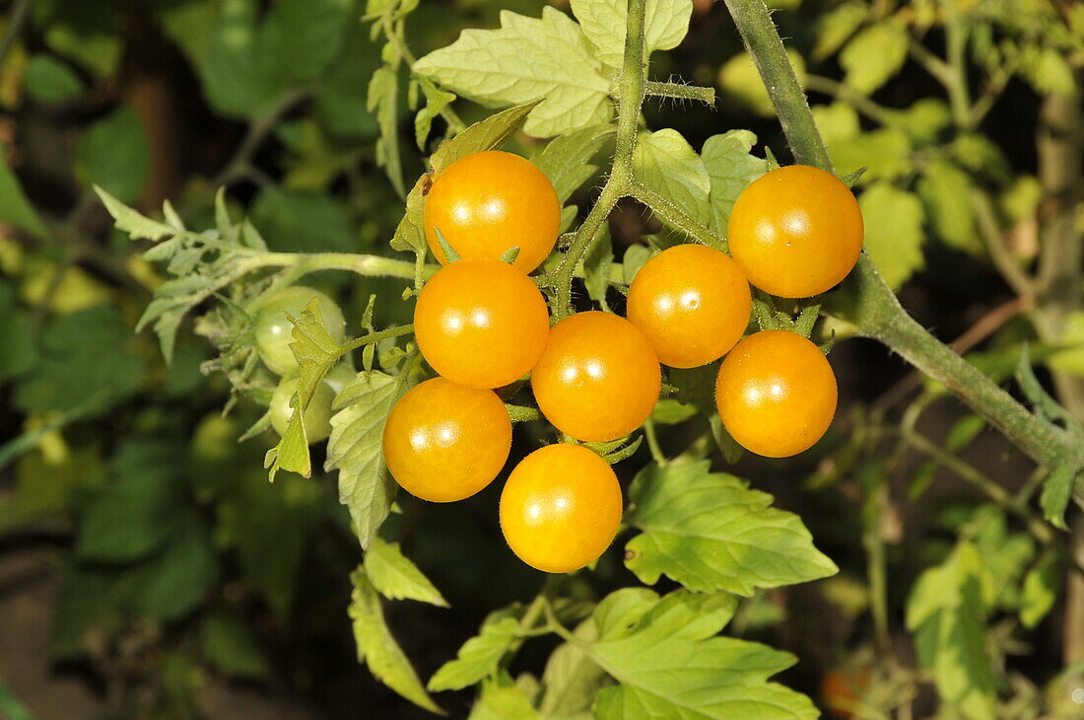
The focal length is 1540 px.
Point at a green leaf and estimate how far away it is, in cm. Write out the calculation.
Location: (716, 533)
Endpoints: (635, 509), (836, 569)
Apparent size = sqrt((836 - 635)^2 + (569 - 509)^2) = 210 px
Real size ≈ 4.7 cm
Distance = focal length * real size / apparent size = 1540 * 4.7 / 210 = 34.5 cm
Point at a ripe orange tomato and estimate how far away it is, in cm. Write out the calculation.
Location: (480, 323)
Endpoints: (418, 304), (545, 341)
Apparent size = sqrt((545 - 418)^2 + (341 - 304)^2) = 132 px
Real size ≈ 2.3 cm
Distance = focal length * real size / apparent size = 1540 * 2.3 / 132 = 26.8 cm
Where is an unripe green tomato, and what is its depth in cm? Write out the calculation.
Location: (284, 328)
Endpoints: (260, 351), (326, 296)
Apparent size = sqrt((326 - 260)^2 + (351 - 296)^2) = 86 px
Real size ≈ 1.9 cm
Distance = focal length * real size / apparent size = 1540 * 1.9 / 86 = 34.0 cm
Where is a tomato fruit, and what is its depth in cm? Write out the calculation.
Location: (795, 231)
Endpoints: (730, 253), (859, 209)
Apparent size = sqrt((859 - 730)^2 + (253 - 209)^2) = 136 px
Real size ≈ 2.4 cm
Distance = focal length * real size / apparent size = 1540 * 2.4 / 136 = 27.2 cm
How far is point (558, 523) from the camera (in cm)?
27.3
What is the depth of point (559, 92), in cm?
31.9
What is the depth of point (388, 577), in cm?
36.0
